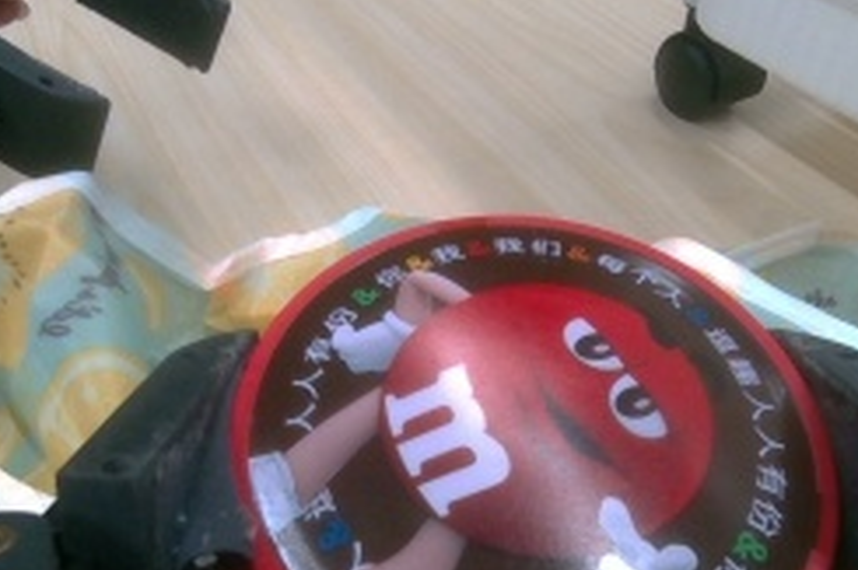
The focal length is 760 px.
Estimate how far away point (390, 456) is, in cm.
7.7
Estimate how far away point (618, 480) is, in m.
0.077
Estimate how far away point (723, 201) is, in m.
0.275
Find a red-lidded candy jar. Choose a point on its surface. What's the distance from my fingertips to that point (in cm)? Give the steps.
Where the fingertips would meet: pixel (500, 369), depth ≈ 11.2 cm
Red-lidded candy jar: pixel (537, 473), depth ≈ 7.7 cm
Ahead = object depth − fingertip depth = 7.7 − 11.2 = -3.5 cm
Right of the fingertips ≈ 0.1 cm
Down from the fingertips ≈ 0.8 cm
Distance = √(ahead² + right² + down²) = √((-3.5)² + 0.1² + 0.8²) = 3.6 cm
